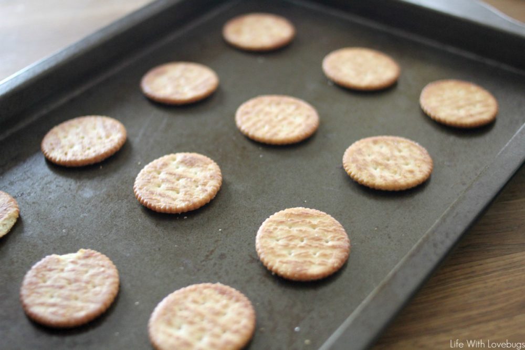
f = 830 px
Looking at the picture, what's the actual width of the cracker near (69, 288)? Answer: 47 mm.
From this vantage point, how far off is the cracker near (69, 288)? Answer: 390 mm.
